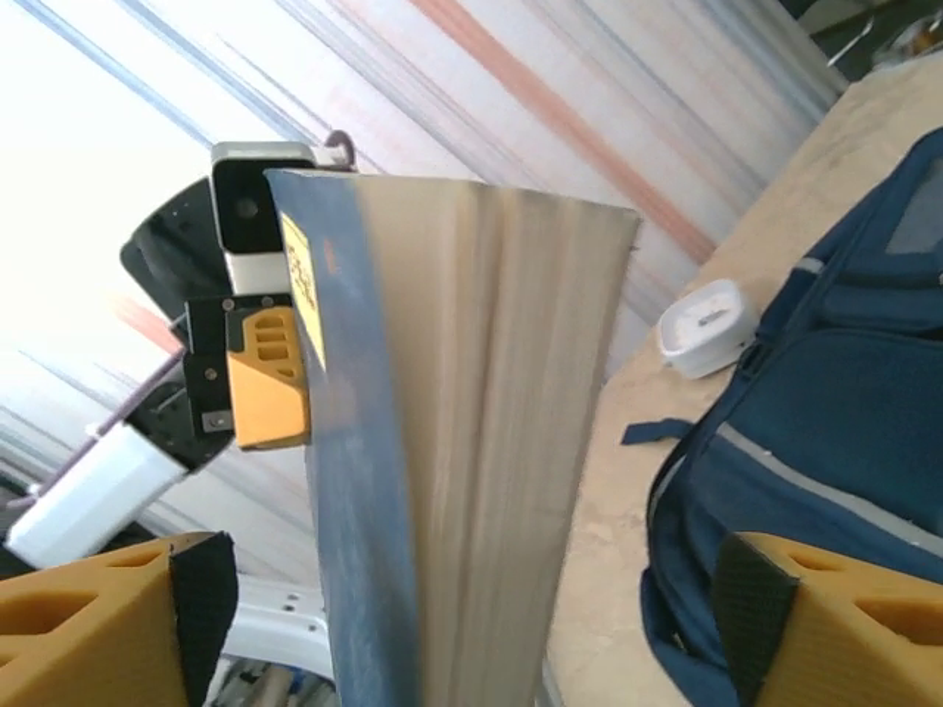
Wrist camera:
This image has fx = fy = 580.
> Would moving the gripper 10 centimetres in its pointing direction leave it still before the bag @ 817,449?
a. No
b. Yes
b
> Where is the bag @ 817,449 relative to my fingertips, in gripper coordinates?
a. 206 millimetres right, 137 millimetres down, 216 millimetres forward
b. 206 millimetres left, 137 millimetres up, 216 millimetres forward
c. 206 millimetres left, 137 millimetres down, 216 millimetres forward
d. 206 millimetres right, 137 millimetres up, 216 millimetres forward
a
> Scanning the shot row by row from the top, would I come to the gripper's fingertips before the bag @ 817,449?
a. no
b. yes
a
